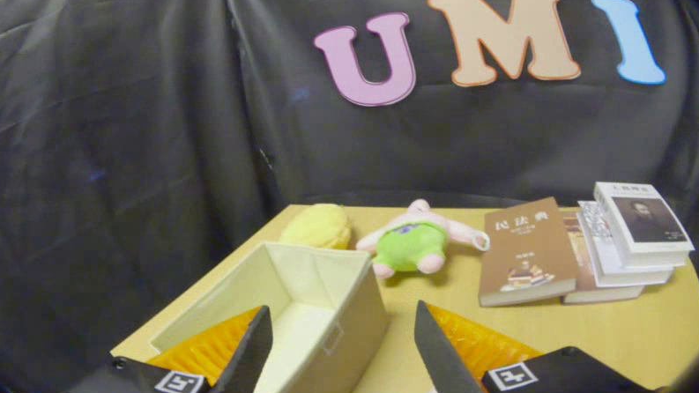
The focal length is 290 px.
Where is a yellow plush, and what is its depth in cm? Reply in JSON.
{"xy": [316, 226], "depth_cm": 62.3}
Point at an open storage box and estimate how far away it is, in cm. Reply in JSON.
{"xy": [302, 328], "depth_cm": 43.8}
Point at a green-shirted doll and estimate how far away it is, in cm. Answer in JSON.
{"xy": [421, 240], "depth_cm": 47.1}
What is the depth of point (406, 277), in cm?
51.8
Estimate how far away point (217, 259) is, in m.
0.947
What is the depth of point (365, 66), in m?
0.787
